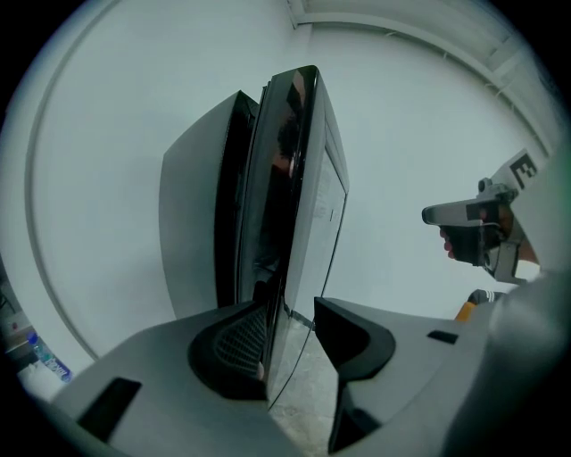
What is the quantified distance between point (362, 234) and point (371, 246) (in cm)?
7.2

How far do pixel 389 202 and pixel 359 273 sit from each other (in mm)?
363

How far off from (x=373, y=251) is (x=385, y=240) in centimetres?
7.6

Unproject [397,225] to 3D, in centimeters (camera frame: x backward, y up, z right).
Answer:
(-51.7, 2.2, 50.5)

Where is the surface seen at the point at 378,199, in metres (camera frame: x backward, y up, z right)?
(-0.541, 0.141, 0.420)

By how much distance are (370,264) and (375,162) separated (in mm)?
484

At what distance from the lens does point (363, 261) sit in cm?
57.4

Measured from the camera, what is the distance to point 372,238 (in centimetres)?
55.8

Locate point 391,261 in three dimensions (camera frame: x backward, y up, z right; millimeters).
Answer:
(-530, -145, 486)

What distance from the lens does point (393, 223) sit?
522 mm

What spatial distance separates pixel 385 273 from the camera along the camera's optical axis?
1.767 feet

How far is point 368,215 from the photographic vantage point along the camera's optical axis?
56.2cm

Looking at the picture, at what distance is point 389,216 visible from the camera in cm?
52.8

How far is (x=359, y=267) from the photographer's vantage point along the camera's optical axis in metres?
0.581

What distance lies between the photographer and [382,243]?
0.542 meters

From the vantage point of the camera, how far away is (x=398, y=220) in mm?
514
